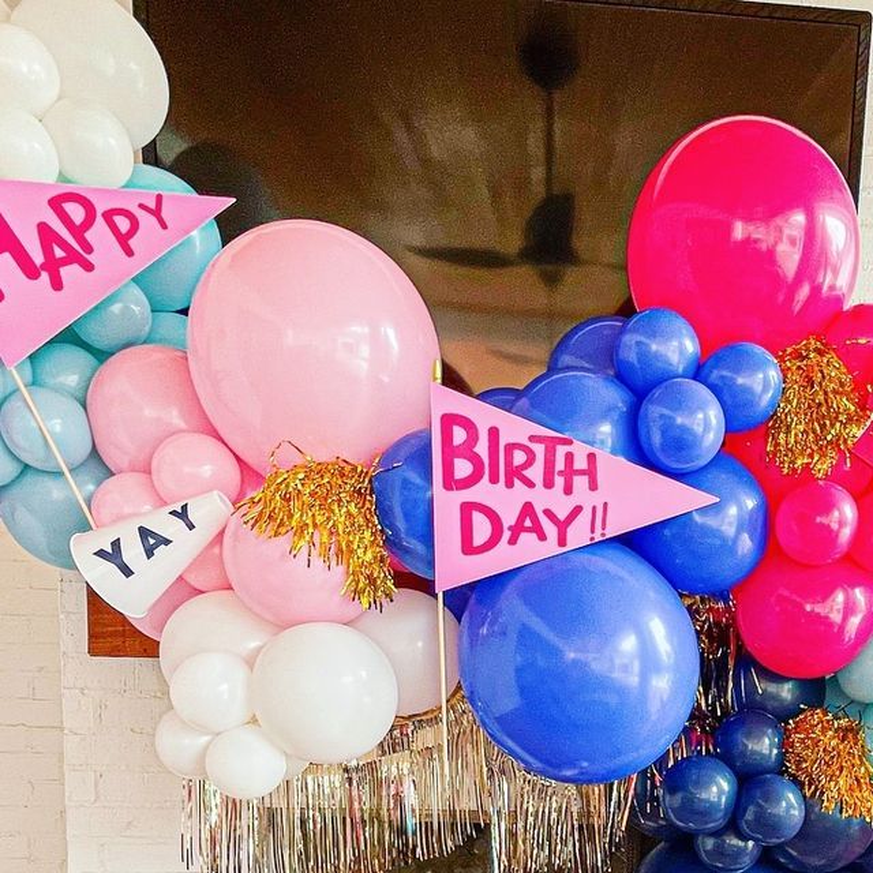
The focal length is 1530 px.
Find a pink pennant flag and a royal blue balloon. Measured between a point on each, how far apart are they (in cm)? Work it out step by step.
Pink pennant flag: pixel (529, 491), depth ≈ 237.4 cm
Royal blue balloon: pixel (580, 663), depth ≈ 227.0 cm
Gap in the image plane ≈ 26.1 cm
Depth gap = 237.4 − 227.0 = 10.4 cm
Distance = √(gap in the image plane² + depth gap²) = √(26.1² + 10.4²) = 28.1 cm
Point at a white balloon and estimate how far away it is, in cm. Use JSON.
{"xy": [323, 692], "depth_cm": 233.4}
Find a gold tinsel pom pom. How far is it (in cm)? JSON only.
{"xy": [326, 520], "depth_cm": 232.8}
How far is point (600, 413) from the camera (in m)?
2.348
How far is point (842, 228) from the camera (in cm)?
250.2
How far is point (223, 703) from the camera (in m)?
2.388
